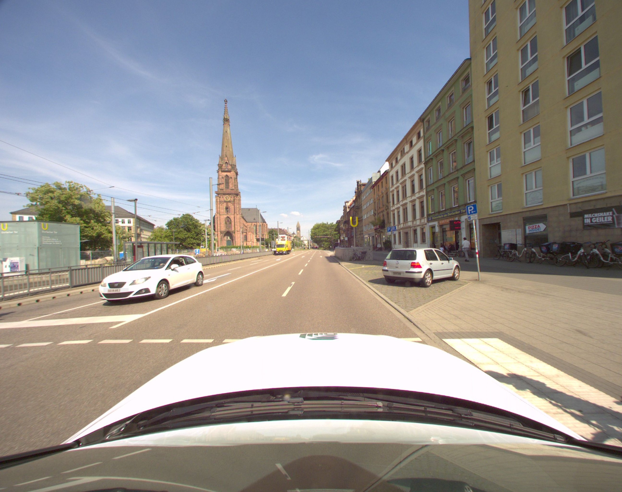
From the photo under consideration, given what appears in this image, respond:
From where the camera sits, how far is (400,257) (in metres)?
9.27

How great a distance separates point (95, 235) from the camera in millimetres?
62311

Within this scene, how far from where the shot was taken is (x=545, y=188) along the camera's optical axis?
13773 millimetres

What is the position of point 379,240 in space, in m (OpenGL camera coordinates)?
(14.28, 0.87, -51.63)

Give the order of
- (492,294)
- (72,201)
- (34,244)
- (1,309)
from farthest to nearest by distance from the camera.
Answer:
(72,201), (34,244), (1,309), (492,294)

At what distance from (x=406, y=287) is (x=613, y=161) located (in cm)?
1194

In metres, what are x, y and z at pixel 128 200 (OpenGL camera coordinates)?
(-11.23, 2.61, -14.02)

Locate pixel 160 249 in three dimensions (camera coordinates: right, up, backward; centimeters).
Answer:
(-2105, -67, -3157)

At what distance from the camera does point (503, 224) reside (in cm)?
1712

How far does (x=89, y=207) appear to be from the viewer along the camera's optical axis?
2431 inches

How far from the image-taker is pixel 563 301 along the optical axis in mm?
5821

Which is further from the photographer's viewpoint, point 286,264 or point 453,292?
point 286,264

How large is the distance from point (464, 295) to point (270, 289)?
6.18 m

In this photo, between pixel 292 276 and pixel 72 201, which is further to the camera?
pixel 72 201

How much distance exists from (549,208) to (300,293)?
52.4 feet

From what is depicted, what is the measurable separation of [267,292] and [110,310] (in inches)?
164

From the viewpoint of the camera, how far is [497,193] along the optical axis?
57.8ft

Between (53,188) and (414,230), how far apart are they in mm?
84880

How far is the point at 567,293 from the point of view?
6.62m

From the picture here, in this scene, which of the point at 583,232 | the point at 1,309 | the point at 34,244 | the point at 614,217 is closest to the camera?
the point at 1,309

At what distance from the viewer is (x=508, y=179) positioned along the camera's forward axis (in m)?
16.5

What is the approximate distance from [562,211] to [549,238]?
1.69 m

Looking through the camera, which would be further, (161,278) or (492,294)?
(161,278)
